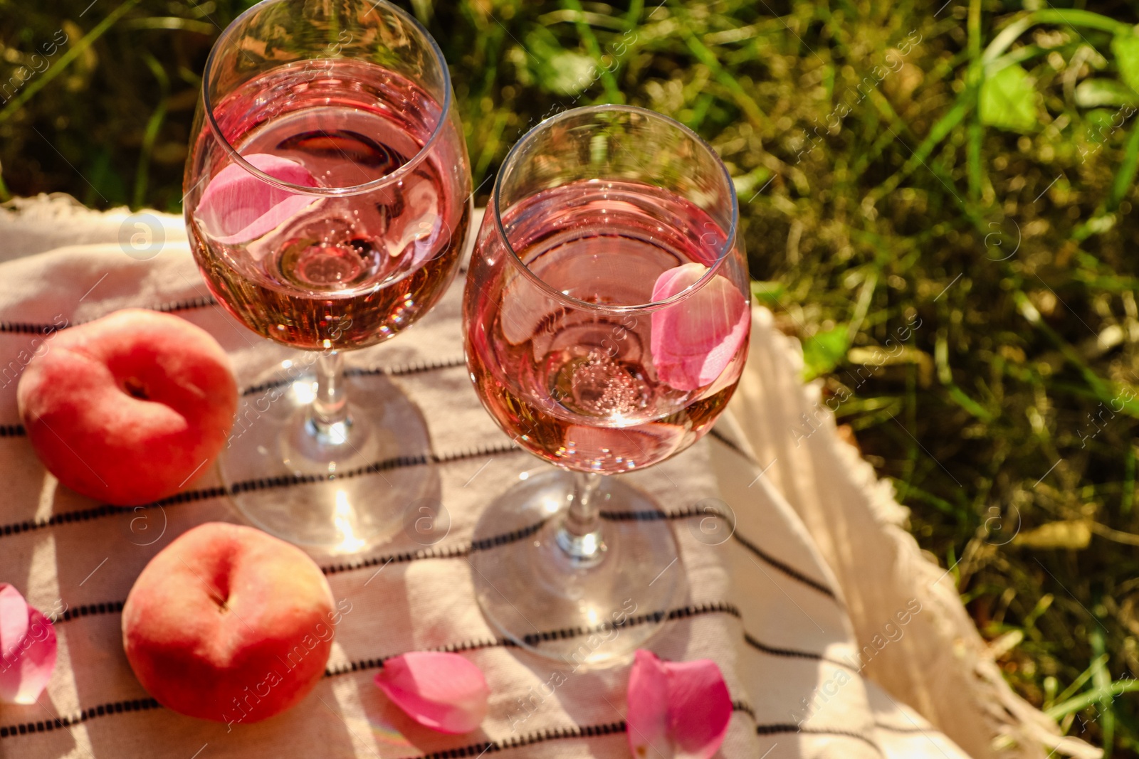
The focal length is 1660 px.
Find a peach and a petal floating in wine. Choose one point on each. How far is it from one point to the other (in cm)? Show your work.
Peach: pixel (128, 404), depth: about 52.6 cm
Petal floating in wine: pixel (697, 326), depth: about 45.9 cm
Gap in the image plane: about 17.7 cm
Depth gap = 52.6 - 45.9 = 6.7 cm
Straight-line distance = sqrt(gap in the image plane^2 + depth gap^2) = sqrt(17.7^2 + 6.7^2) = 18.9 cm
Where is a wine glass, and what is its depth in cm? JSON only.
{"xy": [599, 365], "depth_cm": 48.2}
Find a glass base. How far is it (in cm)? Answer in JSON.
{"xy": [328, 461], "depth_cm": 57.0}
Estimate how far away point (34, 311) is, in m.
0.564
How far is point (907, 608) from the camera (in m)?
0.614
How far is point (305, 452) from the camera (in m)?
0.570
